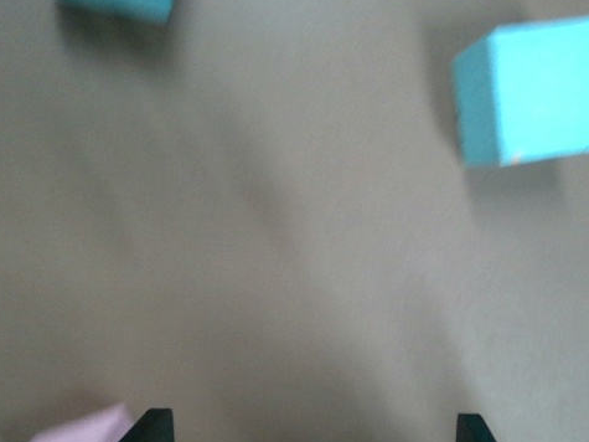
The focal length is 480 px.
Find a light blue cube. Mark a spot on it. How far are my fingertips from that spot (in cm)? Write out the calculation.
Where the fingertips would meet: pixel (315, 438), depth: about 16.4 cm
Light blue cube: pixel (536, 101), depth: about 23.0 cm
Forward = object depth - fingertip depth = 23.0 - 16.4 = 6.6 cm
Right of the fingertips: about 10.2 cm
Down from the fingertips: about -13.7 cm
Total distance = sqrt(forward^2 + right^2 + down^2) = sqrt(6.6^2 + 10.2^2 + (-13.7)^2) = 18.3 cm
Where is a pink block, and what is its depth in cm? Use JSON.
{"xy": [84, 440], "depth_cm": 27.1}
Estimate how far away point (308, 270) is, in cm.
29.2
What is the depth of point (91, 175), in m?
0.270
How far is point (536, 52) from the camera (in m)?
0.225
